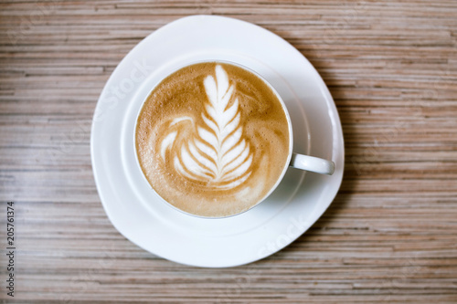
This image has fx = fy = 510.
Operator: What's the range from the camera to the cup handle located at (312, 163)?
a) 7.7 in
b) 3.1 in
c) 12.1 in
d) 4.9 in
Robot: c
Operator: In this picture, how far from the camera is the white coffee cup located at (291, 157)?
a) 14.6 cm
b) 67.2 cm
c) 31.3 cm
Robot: c
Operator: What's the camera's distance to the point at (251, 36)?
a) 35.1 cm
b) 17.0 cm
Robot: a
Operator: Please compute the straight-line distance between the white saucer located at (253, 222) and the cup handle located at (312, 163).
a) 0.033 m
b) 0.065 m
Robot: b
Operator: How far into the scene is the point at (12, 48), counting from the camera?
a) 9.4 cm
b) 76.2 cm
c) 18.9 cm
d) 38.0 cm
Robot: d
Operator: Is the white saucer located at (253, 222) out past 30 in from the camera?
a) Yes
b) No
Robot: b
